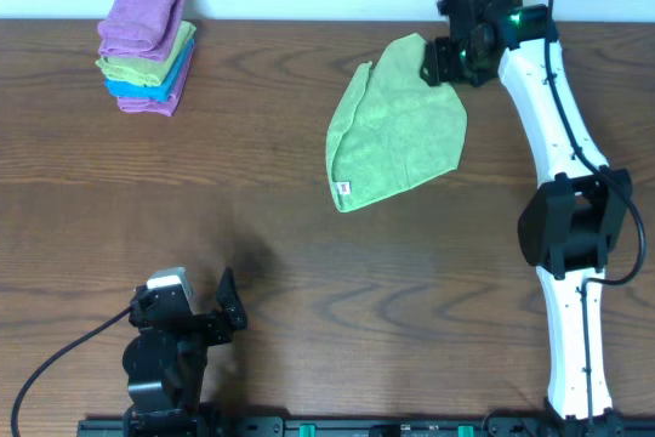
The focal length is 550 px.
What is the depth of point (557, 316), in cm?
65.2
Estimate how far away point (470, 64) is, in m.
0.783
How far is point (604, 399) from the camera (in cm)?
67.3
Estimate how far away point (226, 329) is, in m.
0.716
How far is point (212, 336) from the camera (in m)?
0.724
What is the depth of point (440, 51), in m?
0.807
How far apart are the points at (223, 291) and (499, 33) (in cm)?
46.6
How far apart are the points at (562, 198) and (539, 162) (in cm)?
7.5
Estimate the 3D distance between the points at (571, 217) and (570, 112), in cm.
11.9
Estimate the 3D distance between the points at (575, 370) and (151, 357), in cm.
48.3
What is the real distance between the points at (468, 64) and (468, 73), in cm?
2.2
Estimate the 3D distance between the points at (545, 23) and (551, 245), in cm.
26.1
